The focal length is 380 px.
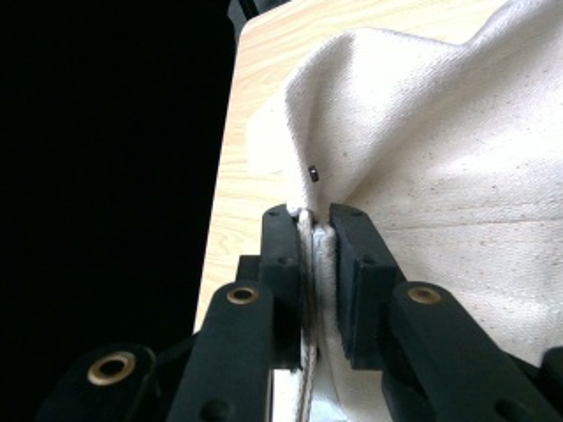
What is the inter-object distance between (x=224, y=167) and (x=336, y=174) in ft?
1.446

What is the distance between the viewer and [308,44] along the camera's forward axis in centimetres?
49.7

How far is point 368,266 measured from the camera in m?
0.078

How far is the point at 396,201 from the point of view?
18.0 cm

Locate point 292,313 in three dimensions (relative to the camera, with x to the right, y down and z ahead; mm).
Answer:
(3, 22, 83)

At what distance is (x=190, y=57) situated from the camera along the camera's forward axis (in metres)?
1.228

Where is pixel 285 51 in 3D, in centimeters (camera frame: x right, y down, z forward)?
(0.6, -22.0, 52.7)

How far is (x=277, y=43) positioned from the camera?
0.545 metres

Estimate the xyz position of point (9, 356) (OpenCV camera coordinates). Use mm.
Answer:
(-684, 366, 952)

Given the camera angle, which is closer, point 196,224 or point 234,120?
point 234,120

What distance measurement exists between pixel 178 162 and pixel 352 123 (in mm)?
1126

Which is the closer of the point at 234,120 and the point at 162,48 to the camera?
the point at 234,120

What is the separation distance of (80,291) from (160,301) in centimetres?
25.0

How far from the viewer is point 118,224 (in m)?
1.107

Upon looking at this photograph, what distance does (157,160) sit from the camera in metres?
1.172

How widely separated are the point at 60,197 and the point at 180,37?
60.9 cm

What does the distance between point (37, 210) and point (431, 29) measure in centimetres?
98.5

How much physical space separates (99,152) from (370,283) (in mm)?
1121

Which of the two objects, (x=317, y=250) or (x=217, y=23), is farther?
(x=217, y=23)

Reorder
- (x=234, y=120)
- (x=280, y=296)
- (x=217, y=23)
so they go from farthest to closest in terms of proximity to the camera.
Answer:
(x=217, y=23), (x=234, y=120), (x=280, y=296)

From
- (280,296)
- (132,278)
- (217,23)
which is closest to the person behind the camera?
(280,296)

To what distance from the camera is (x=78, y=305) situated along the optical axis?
1052 millimetres

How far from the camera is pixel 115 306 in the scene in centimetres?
112.2
